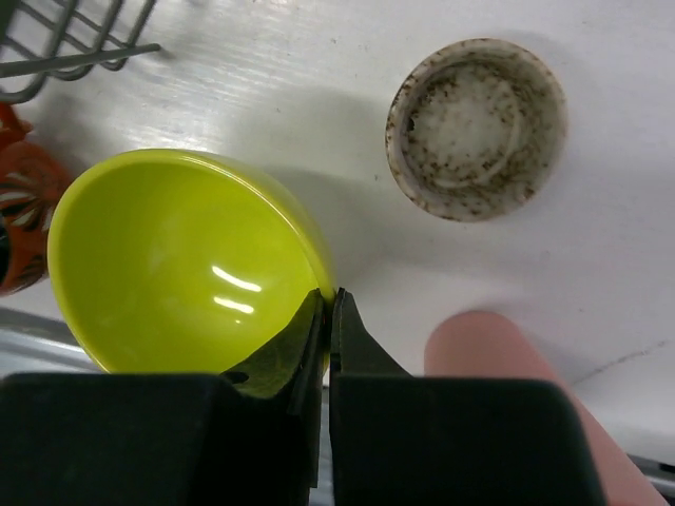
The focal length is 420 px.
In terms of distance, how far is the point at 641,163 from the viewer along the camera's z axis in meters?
0.204

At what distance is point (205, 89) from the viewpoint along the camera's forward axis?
0.677 feet

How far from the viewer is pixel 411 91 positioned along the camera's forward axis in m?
0.166

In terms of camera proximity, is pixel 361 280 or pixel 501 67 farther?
pixel 361 280

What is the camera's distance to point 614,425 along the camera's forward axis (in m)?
0.262

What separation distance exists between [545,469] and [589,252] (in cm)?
22.7

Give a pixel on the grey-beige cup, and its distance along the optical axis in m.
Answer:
(477, 127), 0.196 m

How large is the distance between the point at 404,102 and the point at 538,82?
53 millimetres

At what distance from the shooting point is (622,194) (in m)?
0.210

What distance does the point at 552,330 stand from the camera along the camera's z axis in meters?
0.241

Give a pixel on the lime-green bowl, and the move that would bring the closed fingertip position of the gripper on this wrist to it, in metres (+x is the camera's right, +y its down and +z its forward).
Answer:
(179,264), offset (-0.069, -0.013, 0.036)

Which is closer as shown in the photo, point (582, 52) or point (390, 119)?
point (390, 119)

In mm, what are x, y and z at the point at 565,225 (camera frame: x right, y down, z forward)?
(116, -14, 218)

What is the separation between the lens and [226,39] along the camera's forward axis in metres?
0.197

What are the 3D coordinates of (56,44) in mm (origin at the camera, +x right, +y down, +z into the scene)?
(-92, -66, 130)

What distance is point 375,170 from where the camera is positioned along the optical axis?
0.215 meters

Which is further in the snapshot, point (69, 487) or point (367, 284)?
point (367, 284)

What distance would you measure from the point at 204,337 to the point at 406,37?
0.168m

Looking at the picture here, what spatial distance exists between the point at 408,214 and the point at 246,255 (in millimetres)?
89
